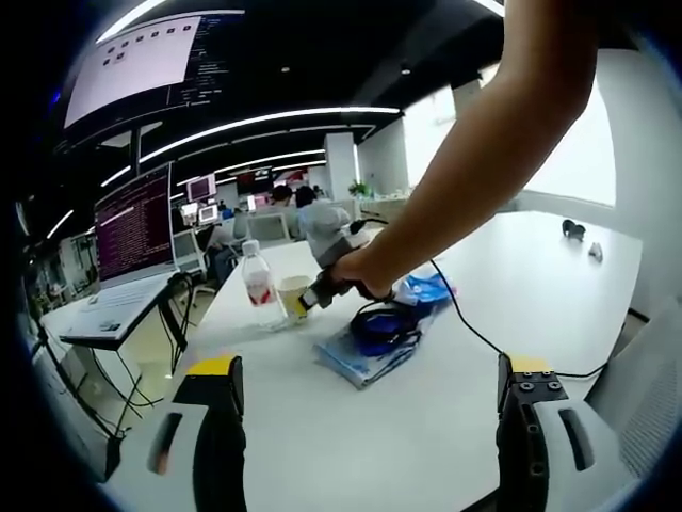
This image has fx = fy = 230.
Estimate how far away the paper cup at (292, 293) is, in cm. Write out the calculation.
True size ~ 8.9 cm
Opposite edges: (289, 320), (295, 276)
Size in pixels = sqrt((295 - 289)**2 + (320 - 276)**2) = 44 px
Depth = focal length * true size / size in pixels = 230 * 8.9 / 44 = 46.5 cm
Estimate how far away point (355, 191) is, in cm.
379.4
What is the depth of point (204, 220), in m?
2.809
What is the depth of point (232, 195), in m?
5.266
